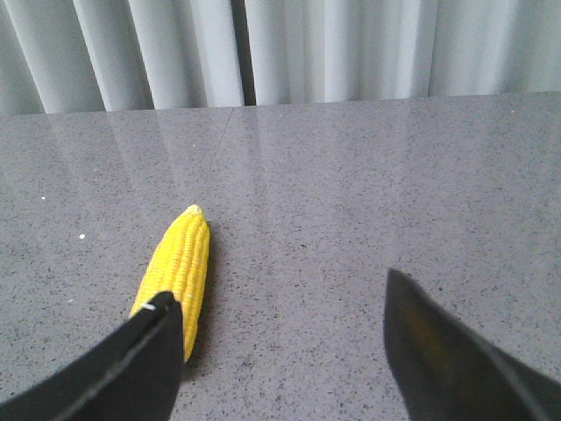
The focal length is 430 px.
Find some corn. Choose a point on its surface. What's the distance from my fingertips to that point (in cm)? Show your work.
Where the fingertips would meet: pixel (289, 318), depth ≈ 11.7 cm
Corn: pixel (176, 269), depth ≈ 33.5 cm
Forward = object depth - fingertip depth = 33.5 - 11.7 = 21.8 cm
Right of the fingertips ≈ -8.1 cm
Down from the fingertips ≈ 2.2 cm
Straight-line distance = √(forward² + right² + down²) = √(21.8² + (-8.1)² + 2.2²) = 23.4 cm
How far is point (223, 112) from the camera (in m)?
0.708
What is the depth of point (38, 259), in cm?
42.7
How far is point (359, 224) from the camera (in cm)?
44.0
